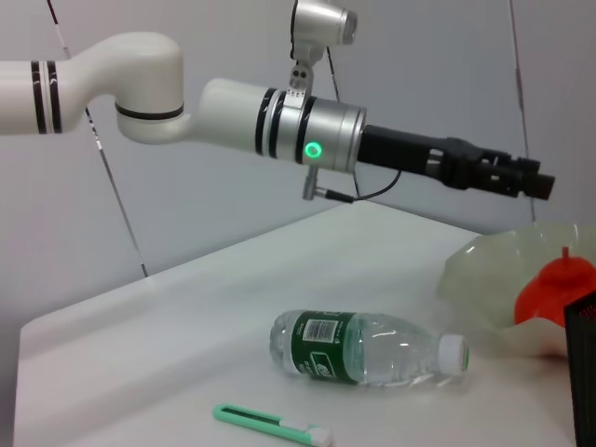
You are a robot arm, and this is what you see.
Input: Depth estimate for the bottle near (362, 347), please. Report lengths in inches.
Output: 19.1 inches.
Input: Depth estimate for the translucent fruit plate near (484, 280), please. Report lengths in inches.
Output: 22.9 inches.
Input: Depth estimate for the green art knife near (270, 424), please. Report lengths in inches.
Output: 18.6 inches.
Input: Depth estimate for point (75, 226), please. Report lengths in inches.
Output: 34.2 inches.
Input: Depth estimate for point (250, 247), please. Report lengths in inches.
Output: 37.1 inches.
Input: Depth estimate for the orange near (557, 284), please. Report lengths in inches.
Output: 18.8 inches.
Input: Does point (41, 336) or point (241, 169) sit farther from the camera?
Output: Point (241, 169).
